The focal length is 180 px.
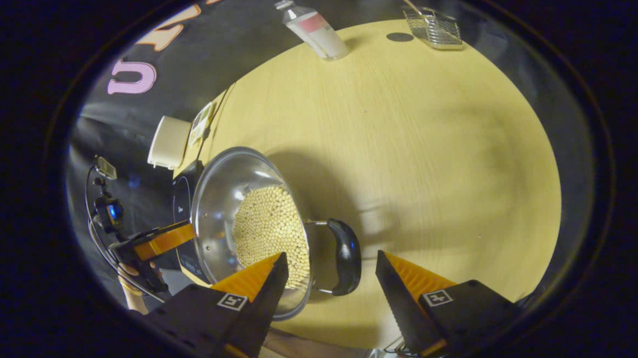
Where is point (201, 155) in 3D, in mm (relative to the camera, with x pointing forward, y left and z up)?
(456, 370, 86)

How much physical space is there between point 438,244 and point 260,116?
0.382 m

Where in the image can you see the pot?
(220,202)

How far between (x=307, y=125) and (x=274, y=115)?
8.7cm

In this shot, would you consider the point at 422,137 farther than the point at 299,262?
No

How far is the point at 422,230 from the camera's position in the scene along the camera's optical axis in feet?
0.522

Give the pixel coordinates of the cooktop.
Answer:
[182, 202]

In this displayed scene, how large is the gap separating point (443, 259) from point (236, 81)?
69.7 centimetres

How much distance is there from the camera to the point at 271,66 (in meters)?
0.350

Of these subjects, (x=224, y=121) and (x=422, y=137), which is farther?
(x=224, y=121)

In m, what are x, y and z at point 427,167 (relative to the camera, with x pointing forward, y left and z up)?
(0.166, -0.120, 0.015)

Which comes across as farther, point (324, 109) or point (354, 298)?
point (324, 109)

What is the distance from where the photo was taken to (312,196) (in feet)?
0.771

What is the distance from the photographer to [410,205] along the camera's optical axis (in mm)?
171

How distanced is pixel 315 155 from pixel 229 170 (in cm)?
14.6

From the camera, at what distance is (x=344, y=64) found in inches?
9.50

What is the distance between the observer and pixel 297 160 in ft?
0.840

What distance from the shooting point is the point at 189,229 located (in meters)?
0.263

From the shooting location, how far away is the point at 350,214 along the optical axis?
20.4cm
